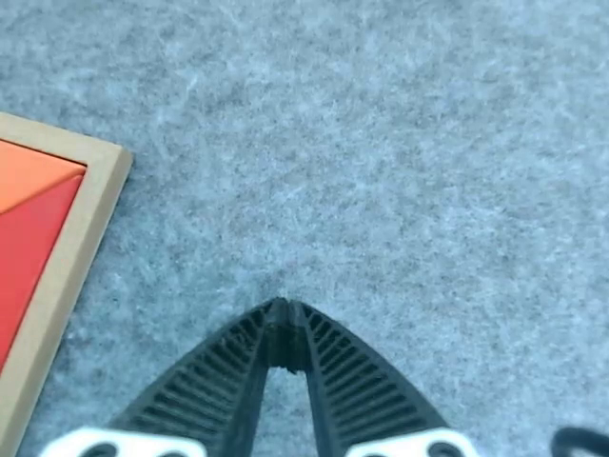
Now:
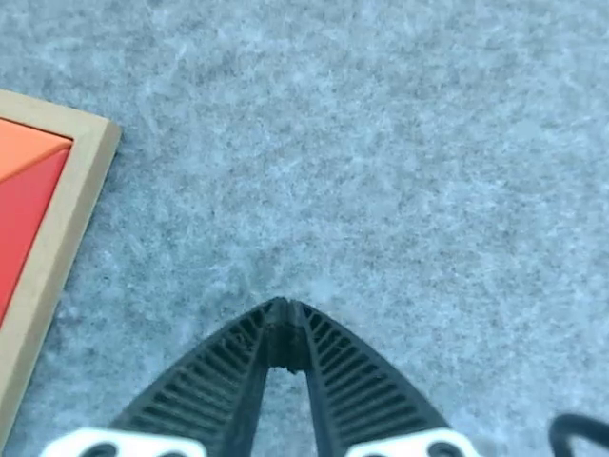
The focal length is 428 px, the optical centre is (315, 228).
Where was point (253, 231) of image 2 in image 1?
[259, 255]
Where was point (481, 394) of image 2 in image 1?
[483, 418]
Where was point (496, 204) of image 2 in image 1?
[495, 229]
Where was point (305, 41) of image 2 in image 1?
[311, 73]
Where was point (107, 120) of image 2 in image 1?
[119, 147]
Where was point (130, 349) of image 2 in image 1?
[137, 370]
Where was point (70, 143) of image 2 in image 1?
[84, 169]
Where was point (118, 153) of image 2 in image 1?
[129, 179]
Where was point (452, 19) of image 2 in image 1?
[451, 53]
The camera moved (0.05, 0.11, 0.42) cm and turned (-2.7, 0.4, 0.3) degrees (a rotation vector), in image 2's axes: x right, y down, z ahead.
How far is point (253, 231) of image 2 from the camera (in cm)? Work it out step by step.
Match in image 1: (259, 255)
Lens distortion: small
Without the rotation = (259, 255) rotated by (2.7, -0.4, -0.3) degrees = (256, 235)
Shift in y = 235 - 231 = 4 px, too small to triangulate
Depth ≈ 13.9 cm
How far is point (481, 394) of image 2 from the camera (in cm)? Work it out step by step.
Match in image 1: (483, 418)
Lens distortion: small
Without the rotation = (483, 418) rotated by (2.7, -0.4, -0.3) degrees = (477, 393)
Shift in x = 477 - 481 = -4 px, too small to triangulate
Depth ≈ 12.5 cm
